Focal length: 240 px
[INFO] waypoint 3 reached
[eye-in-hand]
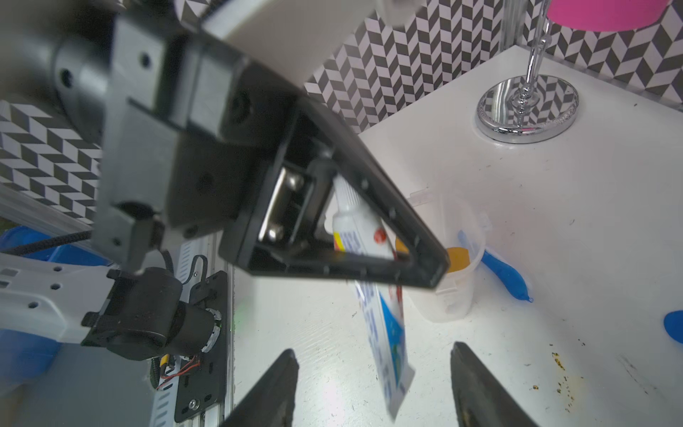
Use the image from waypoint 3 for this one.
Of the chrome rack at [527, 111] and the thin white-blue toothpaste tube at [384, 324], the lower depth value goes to the thin white-blue toothpaste tube.
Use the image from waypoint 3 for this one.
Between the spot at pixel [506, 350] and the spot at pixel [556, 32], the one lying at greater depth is the spot at pixel [556, 32].
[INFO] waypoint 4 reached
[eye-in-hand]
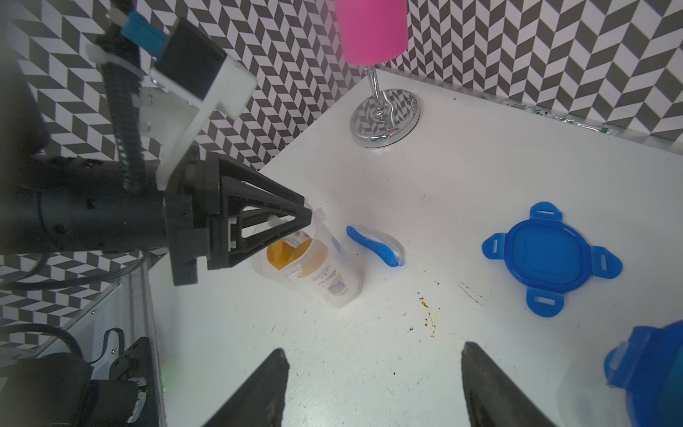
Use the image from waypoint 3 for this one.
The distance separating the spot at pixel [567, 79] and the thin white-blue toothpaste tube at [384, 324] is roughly 565 mm.
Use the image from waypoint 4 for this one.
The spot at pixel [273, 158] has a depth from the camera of 622 mm.
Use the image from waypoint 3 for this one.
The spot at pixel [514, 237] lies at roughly 306 mm from the camera.
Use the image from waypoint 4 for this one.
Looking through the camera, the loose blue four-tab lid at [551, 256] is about 273 mm away.
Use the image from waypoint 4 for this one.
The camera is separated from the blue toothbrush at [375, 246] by 340 mm.
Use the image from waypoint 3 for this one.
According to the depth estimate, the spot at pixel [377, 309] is 110 mm from the camera.
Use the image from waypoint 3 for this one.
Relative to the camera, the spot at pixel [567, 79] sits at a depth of 431 mm.
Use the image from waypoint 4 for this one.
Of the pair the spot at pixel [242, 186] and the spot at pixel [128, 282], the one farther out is the spot at pixel [128, 282].
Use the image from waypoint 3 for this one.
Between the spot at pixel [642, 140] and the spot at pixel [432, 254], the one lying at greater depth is the spot at pixel [642, 140].
